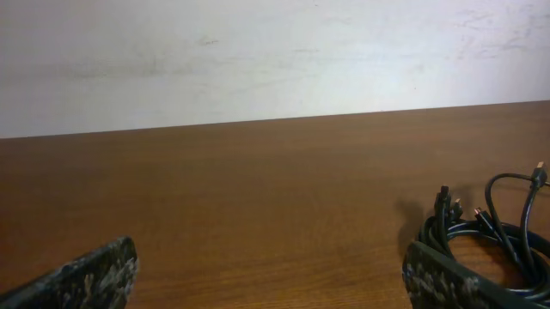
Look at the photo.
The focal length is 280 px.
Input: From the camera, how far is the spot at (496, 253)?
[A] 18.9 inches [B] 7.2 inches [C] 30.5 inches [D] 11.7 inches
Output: [D]
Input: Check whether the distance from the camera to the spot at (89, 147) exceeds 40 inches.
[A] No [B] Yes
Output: [A]
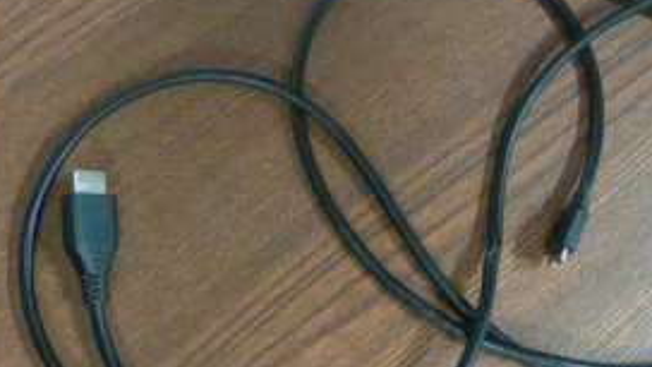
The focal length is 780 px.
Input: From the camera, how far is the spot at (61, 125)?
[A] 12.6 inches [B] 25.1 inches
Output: [A]
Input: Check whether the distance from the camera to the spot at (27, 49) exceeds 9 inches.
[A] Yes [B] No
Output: [A]
